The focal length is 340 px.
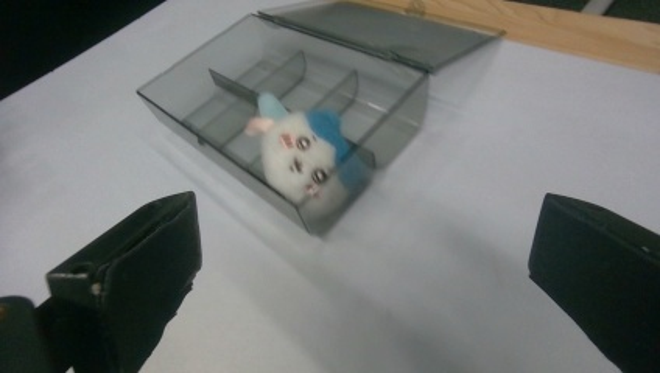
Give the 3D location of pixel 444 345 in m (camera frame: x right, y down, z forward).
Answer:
(0.055, 0.077, 0.161)

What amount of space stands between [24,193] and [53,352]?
308 millimetres

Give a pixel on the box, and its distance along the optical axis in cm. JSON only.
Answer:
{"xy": [394, 117], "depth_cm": 19.9}

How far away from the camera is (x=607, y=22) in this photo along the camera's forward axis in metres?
0.30

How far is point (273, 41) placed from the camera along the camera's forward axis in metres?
0.30

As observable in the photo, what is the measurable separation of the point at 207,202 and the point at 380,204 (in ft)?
0.40

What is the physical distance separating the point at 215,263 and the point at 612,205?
232 mm

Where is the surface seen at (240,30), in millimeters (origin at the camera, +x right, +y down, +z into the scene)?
(-78, -137, 297)

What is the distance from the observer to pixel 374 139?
19.3 centimetres

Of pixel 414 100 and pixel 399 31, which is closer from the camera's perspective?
pixel 414 100

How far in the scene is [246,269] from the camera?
0.20 meters

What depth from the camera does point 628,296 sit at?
6.4 cm

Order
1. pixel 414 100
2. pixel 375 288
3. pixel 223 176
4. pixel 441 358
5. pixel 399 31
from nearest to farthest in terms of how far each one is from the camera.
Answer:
pixel 441 358 → pixel 375 288 → pixel 414 100 → pixel 223 176 → pixel 399 31

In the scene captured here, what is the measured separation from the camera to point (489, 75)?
0.26 m

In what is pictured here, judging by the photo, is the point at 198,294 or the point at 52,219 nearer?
the point at 198,294

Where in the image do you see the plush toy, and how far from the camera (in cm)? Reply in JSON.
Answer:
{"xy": [301, 156], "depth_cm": 19.4}

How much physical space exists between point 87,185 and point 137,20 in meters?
0.28

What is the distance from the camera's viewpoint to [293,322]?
180 mm

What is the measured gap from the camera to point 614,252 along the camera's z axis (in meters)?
0.07
